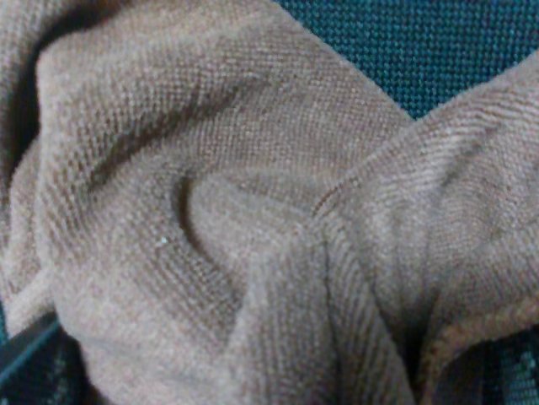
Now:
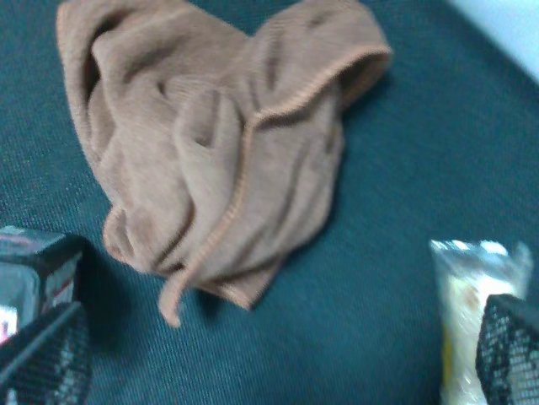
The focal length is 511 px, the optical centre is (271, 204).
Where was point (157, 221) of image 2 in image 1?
out of view
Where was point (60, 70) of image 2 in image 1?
out of view
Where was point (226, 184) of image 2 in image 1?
out of view
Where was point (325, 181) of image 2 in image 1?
out of view
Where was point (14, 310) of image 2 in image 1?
out of view
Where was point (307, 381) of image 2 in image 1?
out of view
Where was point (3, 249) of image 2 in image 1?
out of view
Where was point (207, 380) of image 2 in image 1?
out of view
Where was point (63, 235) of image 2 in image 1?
out of view
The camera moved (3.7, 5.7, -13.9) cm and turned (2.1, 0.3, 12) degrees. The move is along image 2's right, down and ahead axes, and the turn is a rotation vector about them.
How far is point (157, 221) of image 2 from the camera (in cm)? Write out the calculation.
In image 1: out of view, so can't triangulate
Estimated depth ≈ 24.2 cm
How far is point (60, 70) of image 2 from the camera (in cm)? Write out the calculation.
In image 1: out of view, so can't triangulate
Estimated depth ≈ 26.3 cm
